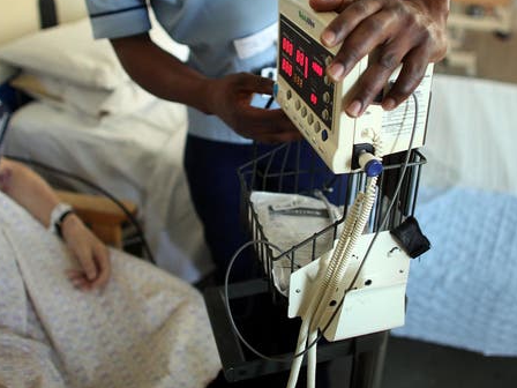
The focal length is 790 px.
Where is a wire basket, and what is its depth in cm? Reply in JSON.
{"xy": [314, 201], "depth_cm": 131.6}
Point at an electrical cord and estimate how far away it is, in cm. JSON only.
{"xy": [335, 312], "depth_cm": 115.2}
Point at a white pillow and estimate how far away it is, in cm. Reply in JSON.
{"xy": [84, 96], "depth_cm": 240.4}
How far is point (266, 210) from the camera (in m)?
1.275
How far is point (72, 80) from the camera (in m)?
2.365
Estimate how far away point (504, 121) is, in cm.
225.6
